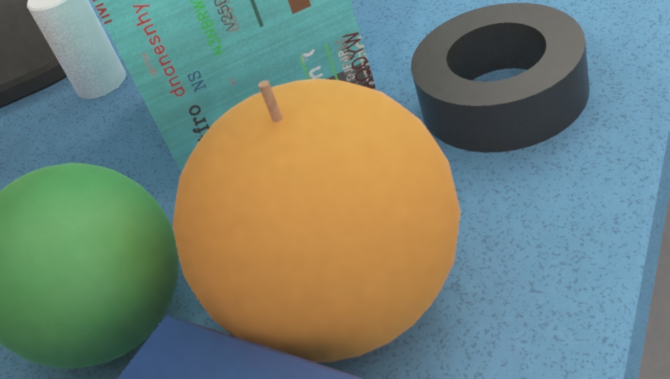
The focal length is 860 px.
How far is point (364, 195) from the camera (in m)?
0.188
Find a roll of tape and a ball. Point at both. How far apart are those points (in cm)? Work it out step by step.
Roll of tape: pixel (509, 101), depth: about 25.8 cm
Ball: pixel (81, 265), depth: about 21.5 cm
Gap across the image: about 12.3 cm
Depth gap = 25.8 - 21.5 = 4.3 cm
Total distance = sqrt(gap across the image^2 + depth gap^2) = sqrt(12.3^2 + 4.3^2) = 13.0 cm
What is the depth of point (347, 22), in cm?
28.5
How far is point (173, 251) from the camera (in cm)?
23.8
